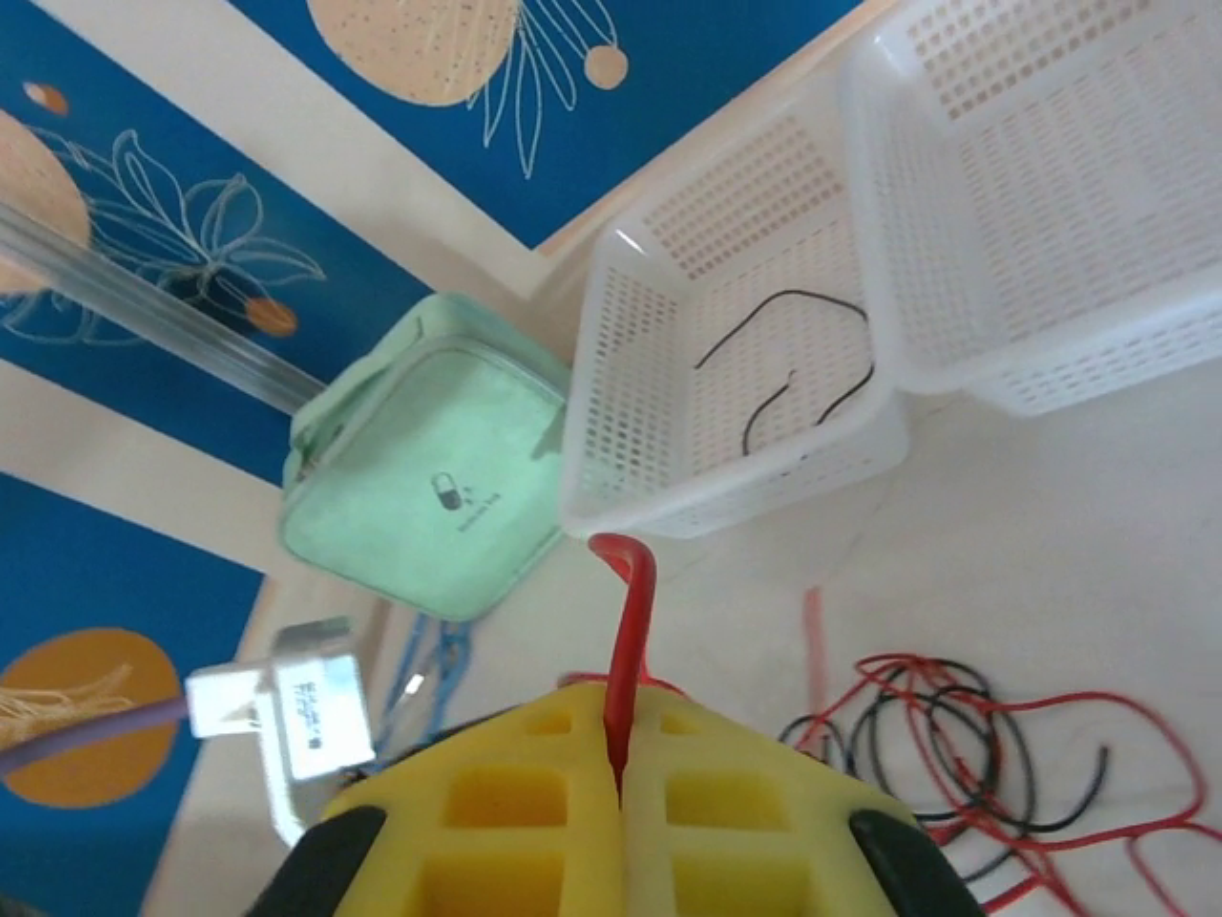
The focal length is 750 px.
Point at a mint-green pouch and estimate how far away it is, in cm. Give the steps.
Pixel: (422, 469)
Edge pixels: (378, 590), (494, 316)
Size in pixels = sqrt((494 - 378)^2 + (590 - 316)^2) = 298 px
Physical size: about 26.7 cm
Distance from the camera = focal length * physical size / size in pixels = 750 * 26.7 / 298 = 67.2 cm
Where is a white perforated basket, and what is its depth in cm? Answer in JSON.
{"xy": [749, 224], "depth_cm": 67.7}
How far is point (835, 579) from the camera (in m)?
0.480
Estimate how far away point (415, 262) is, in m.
0.788
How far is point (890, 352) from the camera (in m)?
0.393
